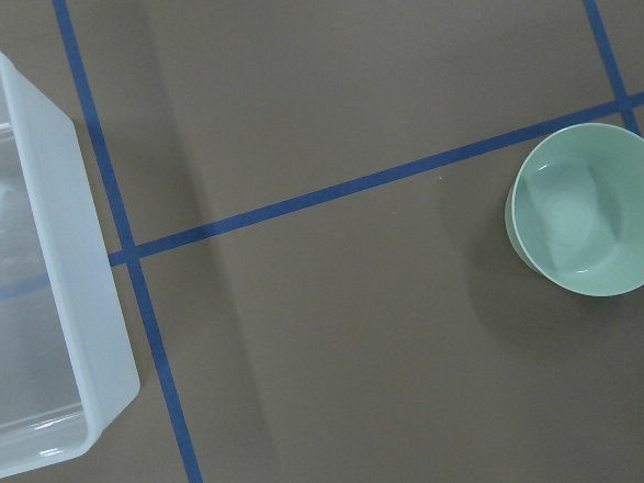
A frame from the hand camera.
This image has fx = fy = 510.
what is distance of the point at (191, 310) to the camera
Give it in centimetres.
~38.2 cm
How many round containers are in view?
There is one round container in view.
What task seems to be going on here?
No task is clearly under way, though it may be about moving the bowl or the plastic bin on the table.
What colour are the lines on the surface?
The lines on the surface are blue.
